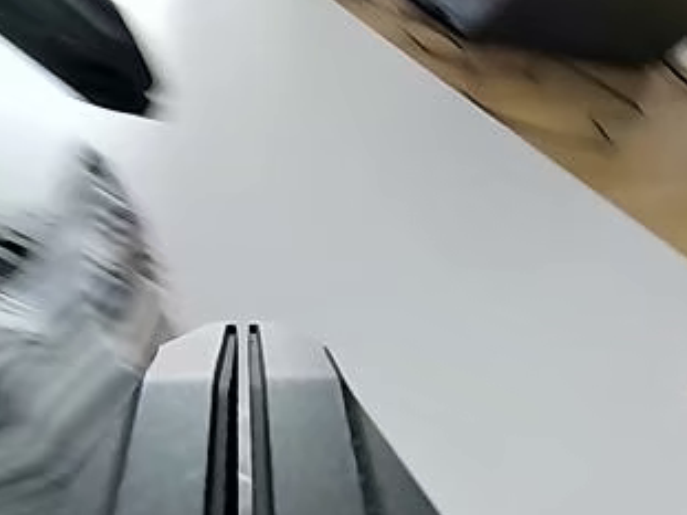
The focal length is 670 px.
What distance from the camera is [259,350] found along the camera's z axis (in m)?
0.085

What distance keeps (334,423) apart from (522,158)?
0.497 meters

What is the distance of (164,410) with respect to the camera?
0.073 m

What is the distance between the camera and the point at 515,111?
24.34 inches

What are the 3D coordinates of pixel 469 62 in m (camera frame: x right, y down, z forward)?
(0.118, -0.186, 0.682)

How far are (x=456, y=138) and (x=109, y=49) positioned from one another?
0.332 meters

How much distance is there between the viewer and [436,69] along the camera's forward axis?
0.634 metres

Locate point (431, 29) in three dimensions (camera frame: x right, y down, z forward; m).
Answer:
(0.090, -0.238, 0.741)

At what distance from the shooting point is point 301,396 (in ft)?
0.249

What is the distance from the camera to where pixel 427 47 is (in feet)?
2.242

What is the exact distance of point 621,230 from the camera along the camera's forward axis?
0.496 m

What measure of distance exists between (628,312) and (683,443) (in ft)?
0.312

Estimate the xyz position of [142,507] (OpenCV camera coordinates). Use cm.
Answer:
(-1.9, 2.4, 6.1)

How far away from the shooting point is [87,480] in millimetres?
64

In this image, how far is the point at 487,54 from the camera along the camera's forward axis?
0.737 m

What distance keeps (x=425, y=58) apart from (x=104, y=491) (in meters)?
0.628
